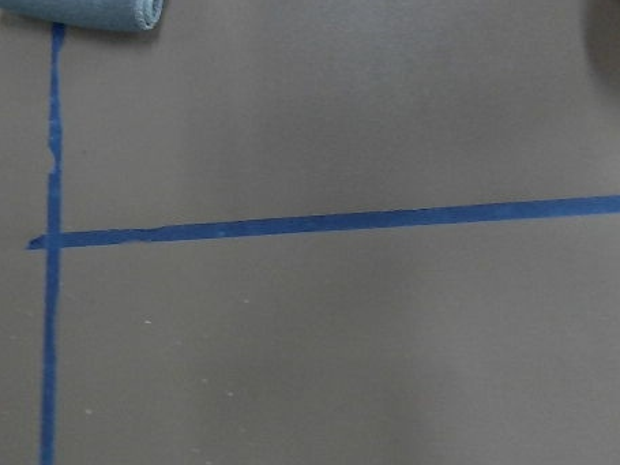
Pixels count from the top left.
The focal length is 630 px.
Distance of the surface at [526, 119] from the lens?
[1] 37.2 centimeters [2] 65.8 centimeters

1

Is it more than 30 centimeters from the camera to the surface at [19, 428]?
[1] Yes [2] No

1

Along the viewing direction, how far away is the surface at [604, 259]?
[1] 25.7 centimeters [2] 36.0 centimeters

2

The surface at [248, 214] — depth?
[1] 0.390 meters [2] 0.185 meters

1

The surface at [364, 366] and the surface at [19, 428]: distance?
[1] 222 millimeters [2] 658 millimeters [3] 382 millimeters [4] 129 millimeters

1

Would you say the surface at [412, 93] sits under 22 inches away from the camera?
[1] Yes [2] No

1

